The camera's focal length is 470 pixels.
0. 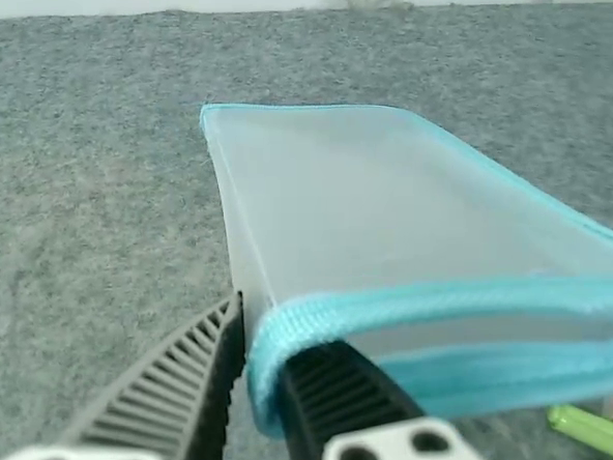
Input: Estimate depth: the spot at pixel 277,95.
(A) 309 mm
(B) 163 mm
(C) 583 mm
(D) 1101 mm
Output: A
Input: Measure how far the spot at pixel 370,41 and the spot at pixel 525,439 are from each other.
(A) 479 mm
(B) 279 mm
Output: B
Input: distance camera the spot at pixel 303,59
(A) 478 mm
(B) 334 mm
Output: B
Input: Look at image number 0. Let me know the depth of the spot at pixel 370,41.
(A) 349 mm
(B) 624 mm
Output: A
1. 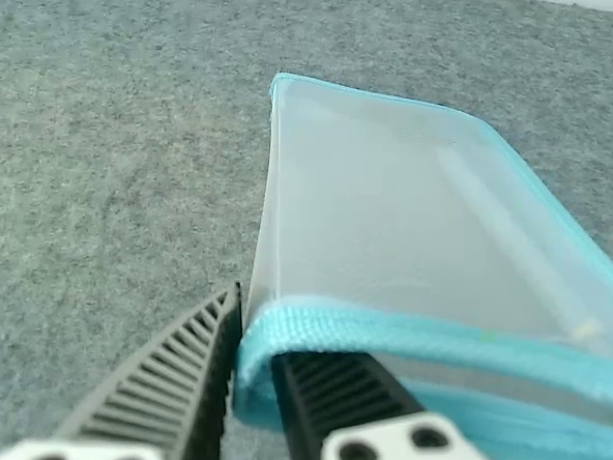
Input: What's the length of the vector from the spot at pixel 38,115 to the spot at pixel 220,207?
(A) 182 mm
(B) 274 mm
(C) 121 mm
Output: C
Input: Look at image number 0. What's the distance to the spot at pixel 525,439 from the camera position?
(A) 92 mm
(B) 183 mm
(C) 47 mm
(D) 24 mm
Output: B
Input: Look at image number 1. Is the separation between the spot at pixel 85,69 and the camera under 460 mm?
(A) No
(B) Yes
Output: B
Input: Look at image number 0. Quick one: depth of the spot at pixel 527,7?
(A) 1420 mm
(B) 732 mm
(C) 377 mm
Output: C
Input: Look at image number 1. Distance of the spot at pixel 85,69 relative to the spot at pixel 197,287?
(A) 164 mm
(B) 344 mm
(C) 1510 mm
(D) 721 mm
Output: A
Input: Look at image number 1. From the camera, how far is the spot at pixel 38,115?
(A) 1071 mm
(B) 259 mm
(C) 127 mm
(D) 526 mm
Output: B
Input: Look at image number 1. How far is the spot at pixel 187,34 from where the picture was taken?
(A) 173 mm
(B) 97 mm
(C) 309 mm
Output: C
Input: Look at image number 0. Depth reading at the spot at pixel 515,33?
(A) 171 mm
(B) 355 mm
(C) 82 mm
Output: B
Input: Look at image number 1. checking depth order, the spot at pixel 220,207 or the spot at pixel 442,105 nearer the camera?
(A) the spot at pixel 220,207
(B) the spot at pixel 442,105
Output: A
